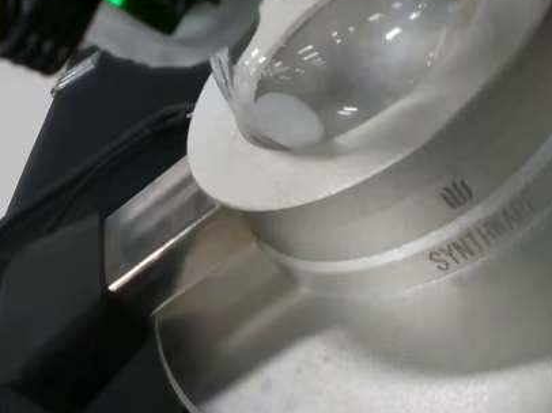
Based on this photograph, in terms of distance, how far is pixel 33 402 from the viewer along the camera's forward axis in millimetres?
160

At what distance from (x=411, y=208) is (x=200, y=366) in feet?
0.192

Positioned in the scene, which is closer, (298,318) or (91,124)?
(298,318)

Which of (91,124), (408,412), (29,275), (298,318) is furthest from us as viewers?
(91,124)

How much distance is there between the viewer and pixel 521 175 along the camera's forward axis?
5.18 inches

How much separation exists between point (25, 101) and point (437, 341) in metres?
2.779

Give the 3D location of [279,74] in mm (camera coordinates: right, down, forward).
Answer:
(1, -22, 142)

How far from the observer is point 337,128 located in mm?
136

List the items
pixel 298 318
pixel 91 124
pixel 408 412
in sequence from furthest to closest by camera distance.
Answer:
pixel 91 124 > pixel 298 318 > pixel 408 412

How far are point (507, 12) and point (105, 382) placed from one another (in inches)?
3.96

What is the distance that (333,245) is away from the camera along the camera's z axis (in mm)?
140

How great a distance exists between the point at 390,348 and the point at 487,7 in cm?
5.6

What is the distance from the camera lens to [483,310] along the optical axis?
0.132m

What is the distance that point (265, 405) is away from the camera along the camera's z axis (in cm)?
14.6

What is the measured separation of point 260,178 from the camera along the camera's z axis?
143mm

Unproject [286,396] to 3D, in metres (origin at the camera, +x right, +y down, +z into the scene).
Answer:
(0.002, 0.033, 0.145)

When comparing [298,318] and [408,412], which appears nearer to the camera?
[408,412]

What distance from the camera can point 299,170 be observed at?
0.138m

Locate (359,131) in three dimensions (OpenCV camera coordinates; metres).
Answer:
(0.013, -0.012, 0.134)

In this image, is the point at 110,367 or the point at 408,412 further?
the point at 110,367

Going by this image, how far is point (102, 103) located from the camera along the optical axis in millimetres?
533

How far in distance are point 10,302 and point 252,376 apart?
0.058 meters

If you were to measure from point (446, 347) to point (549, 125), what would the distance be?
0.038 m
